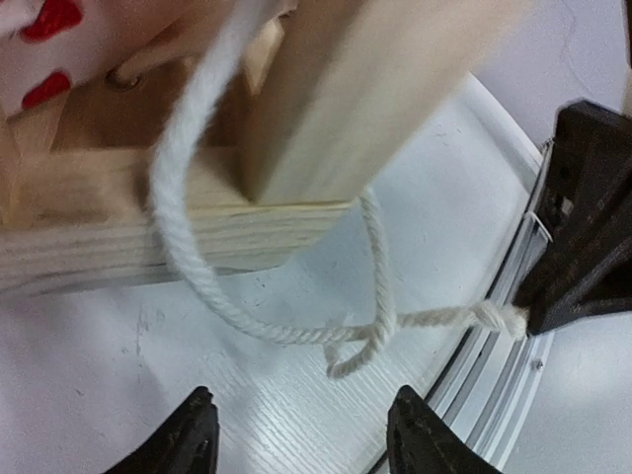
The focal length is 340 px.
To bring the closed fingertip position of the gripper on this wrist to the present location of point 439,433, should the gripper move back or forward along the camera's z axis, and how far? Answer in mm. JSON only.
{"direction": "back", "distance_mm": 28}

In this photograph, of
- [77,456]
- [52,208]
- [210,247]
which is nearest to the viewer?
[52,208]

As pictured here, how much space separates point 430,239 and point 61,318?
10.21 inches

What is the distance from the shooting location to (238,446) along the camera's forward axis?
0.469 ft

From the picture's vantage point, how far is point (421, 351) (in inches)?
8.30

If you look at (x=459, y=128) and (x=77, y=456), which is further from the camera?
(x=459, y=128)

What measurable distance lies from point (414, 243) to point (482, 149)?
21.9 cm

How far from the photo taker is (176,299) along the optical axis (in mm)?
166

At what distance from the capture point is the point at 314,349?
183 mm

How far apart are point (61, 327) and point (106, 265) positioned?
0.368ft

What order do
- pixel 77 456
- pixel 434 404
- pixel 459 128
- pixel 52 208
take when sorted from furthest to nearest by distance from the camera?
1. pixel 459 128
2. pixel 434 404
3. pixel 77 456
4. pixel 52 208

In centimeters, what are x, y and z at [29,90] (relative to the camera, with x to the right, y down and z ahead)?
(-7.5, -3.8, 6.4)

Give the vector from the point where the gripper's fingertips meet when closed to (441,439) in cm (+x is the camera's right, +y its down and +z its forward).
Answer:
(3.1, -0.5, -3.1)

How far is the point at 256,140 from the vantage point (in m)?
0.055

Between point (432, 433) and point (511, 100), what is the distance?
2.078ft

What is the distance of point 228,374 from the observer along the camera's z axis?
6.26 inches

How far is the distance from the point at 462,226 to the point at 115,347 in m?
0.285

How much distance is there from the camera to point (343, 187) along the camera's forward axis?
0.212ft

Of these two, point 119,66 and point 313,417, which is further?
point 313,417

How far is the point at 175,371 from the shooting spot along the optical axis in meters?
0.149

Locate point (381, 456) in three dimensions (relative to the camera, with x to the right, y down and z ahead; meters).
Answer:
(0.044, 0.133, 0.166)

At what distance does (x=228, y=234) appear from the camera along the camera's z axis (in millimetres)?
69

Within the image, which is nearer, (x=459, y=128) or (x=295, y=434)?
(x=295, y=434)

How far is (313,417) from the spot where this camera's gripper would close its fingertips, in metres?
0.086

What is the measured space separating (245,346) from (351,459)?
8.9cm

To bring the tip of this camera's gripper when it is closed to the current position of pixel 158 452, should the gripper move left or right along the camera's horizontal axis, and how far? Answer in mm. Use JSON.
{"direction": "left", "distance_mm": 31}

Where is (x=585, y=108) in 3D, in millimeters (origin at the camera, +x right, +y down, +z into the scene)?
(123, -55, 108)
